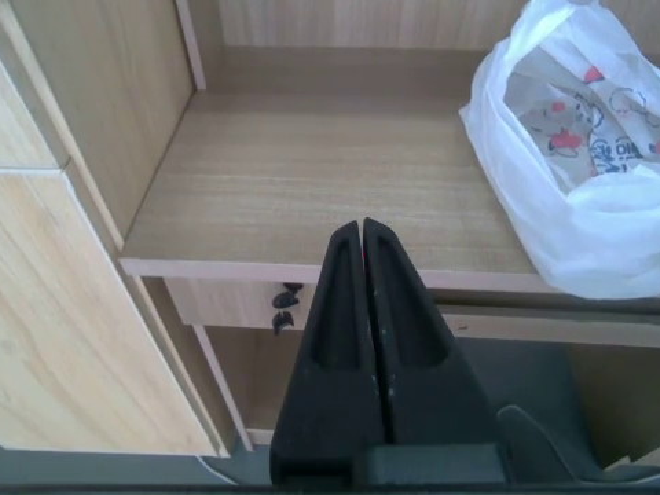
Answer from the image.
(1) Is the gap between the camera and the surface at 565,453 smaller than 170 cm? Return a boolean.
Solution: True
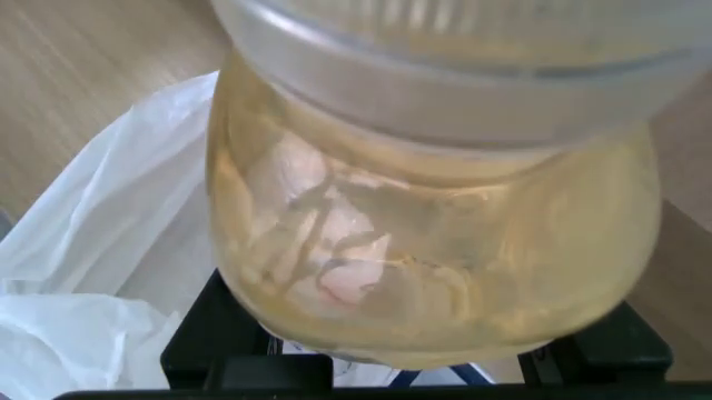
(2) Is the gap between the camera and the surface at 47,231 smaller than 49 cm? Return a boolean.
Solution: True
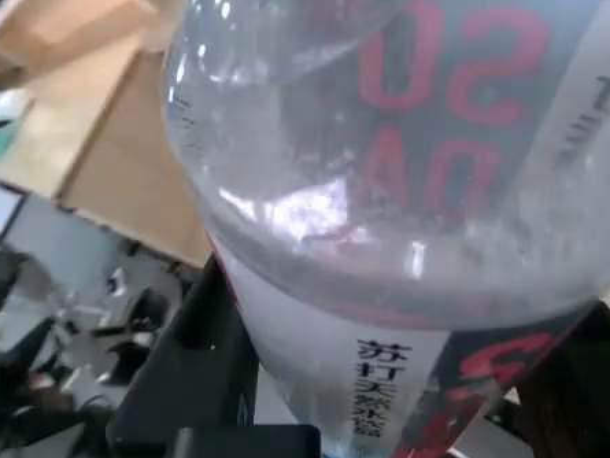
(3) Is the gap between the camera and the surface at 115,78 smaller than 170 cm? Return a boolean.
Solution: True
